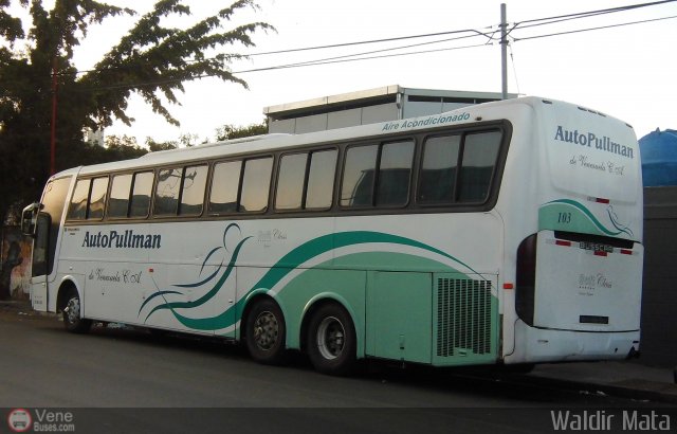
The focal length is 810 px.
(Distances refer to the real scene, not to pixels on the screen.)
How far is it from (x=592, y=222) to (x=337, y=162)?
3.85 meters

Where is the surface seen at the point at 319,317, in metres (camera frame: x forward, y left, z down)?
(12.11, 0.28, 1.50)

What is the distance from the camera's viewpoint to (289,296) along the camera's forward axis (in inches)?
497

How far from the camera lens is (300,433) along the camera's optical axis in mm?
7703

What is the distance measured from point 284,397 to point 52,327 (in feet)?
37.1

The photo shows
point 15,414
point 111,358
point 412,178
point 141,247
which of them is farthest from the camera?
point 141,247

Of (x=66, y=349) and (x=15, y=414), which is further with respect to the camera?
(x=66, y=349)

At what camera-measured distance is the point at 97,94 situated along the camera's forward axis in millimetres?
24547

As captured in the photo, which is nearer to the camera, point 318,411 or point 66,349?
point 318,411

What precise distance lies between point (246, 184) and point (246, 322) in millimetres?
2324

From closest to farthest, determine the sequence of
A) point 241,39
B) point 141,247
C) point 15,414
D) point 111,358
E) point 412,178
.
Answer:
point 15,414 < point 412,178 < point 111,358 < point 141,247 < point 241,39

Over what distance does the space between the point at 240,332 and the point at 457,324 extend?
4754mm

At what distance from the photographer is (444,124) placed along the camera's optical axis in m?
10.7

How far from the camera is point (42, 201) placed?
19359 millimetres

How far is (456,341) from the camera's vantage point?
1012 centimetres

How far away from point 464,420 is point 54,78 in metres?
19.0

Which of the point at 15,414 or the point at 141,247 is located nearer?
the point at 15,414

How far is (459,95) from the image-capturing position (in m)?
33.1

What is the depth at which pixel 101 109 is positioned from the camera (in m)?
25.2

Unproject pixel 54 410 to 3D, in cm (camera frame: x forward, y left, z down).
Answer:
(859, 303, 206)

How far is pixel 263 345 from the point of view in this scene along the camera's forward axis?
1310 cm

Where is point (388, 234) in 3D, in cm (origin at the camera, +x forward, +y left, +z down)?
(1114, -69, 24)

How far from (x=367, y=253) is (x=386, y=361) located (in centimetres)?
169
